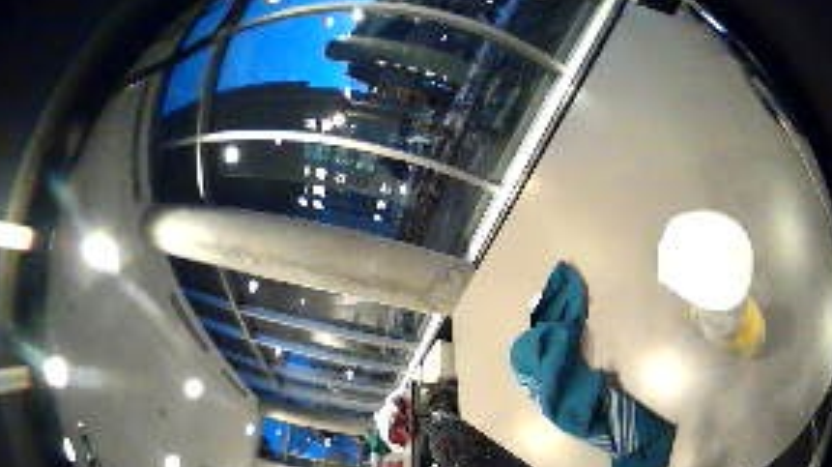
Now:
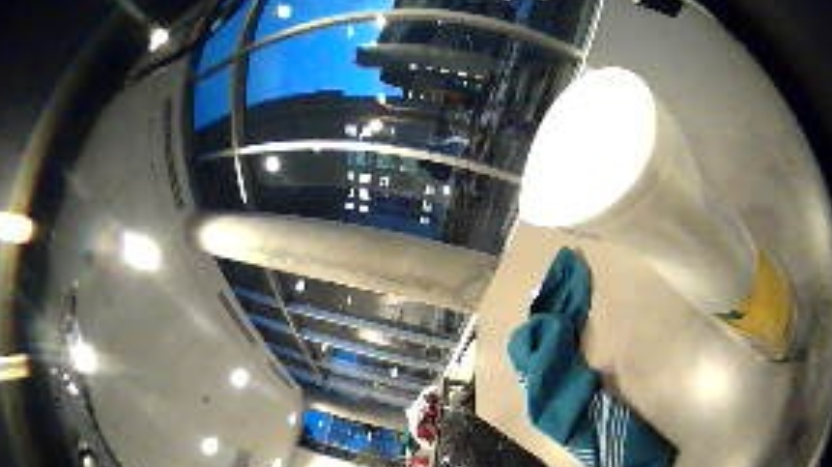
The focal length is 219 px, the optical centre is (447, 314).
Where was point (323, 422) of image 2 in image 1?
[280, 430]
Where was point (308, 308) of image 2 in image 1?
[262, 311]
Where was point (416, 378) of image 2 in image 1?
[370, 381]
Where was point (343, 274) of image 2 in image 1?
[304, 274]
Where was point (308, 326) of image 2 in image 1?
[262, 329]
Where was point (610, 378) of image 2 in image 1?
[613, 377]
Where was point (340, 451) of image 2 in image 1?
[299, 459]
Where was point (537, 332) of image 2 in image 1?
[545, 339]
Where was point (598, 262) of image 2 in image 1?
[589, 273]
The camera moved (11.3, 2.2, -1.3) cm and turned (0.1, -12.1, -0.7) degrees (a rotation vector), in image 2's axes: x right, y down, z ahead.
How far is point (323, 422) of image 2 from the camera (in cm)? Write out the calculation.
Same point in image 1: (280, 430)
Lens distortion: too large to triangulate
Estimated depth ≈ 566.2 cm
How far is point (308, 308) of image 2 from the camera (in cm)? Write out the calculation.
Same point in image 1: (262, 311)
Lens distortion: too large to triangulate
Estimated depth ≈ 353.1 cm
